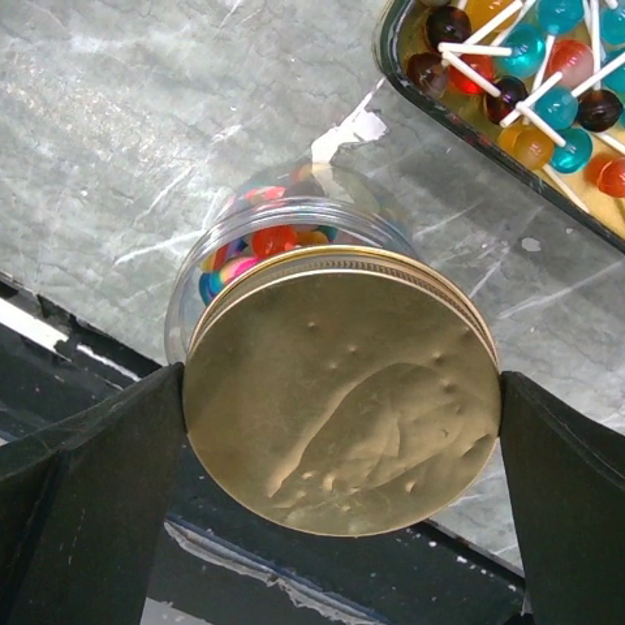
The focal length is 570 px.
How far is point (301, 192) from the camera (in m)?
0.184
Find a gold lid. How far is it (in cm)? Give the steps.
Position in the image: (340, 393)
Edge pixels: (184, 391), (499, 391)
Apparent size = 499 - 184 = 315 px
Actual size ~ 7.8 cm
Distance from the camera = focal length * actual size / apparent size = 570 * 7.8 / 315 = 14.1 cm
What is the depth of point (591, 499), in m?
0.086
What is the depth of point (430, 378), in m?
0.139
